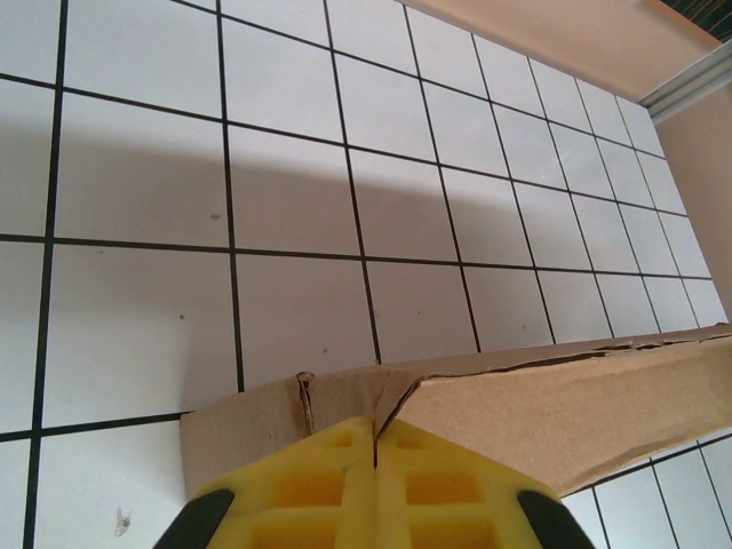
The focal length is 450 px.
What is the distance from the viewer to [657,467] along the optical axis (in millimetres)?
443

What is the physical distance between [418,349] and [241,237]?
15.3 cm

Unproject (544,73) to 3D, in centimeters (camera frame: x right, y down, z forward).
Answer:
(24.0, -27.0, 59.5)

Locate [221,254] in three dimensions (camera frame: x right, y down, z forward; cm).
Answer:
(-9.1, -1.5, 29.0)

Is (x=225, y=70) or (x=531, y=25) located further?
(x=531, y=25)

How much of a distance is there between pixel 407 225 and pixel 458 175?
0.310 ft

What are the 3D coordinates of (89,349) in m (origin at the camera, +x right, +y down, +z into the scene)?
(-0.144, 0.038, 0.236)

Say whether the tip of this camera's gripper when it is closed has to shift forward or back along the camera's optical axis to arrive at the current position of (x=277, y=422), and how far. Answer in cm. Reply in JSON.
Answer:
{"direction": "forward", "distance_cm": 6.4}

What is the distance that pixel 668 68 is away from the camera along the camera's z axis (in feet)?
2.33

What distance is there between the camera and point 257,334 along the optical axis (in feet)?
0.94

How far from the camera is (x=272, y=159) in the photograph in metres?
0.33

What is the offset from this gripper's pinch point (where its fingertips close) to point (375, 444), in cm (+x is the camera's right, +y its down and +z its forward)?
(0.1, -0.5, -1.6)

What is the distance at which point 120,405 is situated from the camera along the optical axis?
235mm

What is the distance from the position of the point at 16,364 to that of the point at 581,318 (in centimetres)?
46.1

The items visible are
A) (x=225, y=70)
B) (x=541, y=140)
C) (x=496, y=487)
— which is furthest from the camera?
(x=541, y=140)

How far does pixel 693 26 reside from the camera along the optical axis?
0.64m

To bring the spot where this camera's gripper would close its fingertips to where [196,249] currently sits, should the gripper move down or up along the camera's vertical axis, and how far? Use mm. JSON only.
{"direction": "up", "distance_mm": 51}

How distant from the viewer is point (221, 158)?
313mm

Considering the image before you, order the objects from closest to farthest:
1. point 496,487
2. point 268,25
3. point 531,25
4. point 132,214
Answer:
point 496,487, point 132,214, point 268,25, point 531,25

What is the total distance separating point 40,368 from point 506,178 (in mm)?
426

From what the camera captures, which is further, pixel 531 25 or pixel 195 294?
pixel 531 25

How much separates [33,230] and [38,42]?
0.410 feet

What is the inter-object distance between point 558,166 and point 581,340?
21.4cm

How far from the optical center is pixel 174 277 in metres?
0.27

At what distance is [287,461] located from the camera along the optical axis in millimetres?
73

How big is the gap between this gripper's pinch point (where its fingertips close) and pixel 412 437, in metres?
0.01
